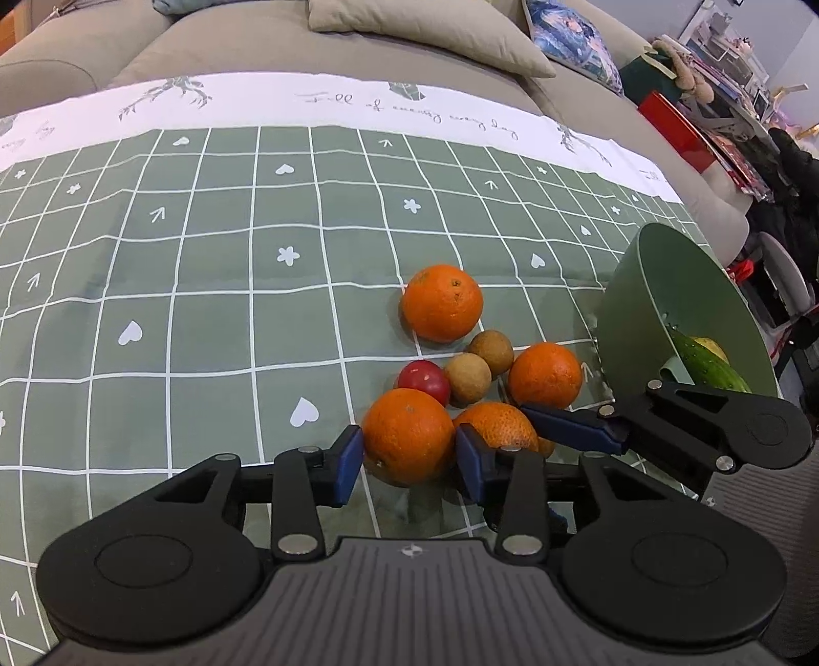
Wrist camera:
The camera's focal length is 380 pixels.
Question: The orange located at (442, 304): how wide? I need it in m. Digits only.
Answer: 0.044

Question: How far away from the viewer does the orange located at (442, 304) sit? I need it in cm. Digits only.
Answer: 20.4

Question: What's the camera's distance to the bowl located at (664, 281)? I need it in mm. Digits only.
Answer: 293

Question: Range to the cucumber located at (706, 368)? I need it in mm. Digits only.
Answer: 183

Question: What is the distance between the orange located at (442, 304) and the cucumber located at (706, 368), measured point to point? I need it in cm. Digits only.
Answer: 17.0

